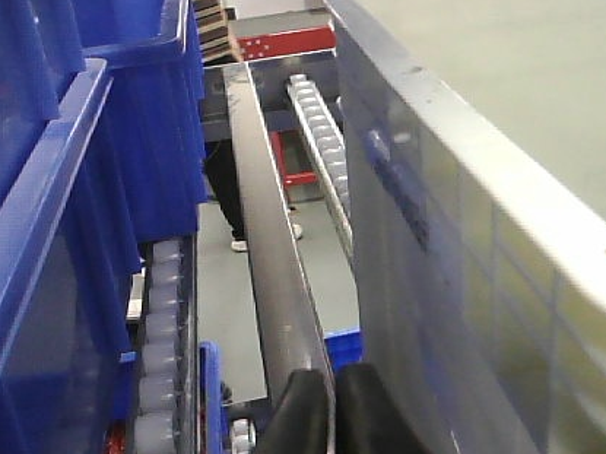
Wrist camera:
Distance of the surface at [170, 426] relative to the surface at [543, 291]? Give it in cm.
Best guess: 33.4 cm.
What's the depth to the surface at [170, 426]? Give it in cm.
About 42.3 cm from the camera.
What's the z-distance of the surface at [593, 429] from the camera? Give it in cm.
That's 12.7 cm.
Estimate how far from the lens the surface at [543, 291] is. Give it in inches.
Maybe 5.1 in.
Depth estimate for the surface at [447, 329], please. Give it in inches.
I'd say 8.6 in.
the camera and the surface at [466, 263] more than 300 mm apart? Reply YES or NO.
NO
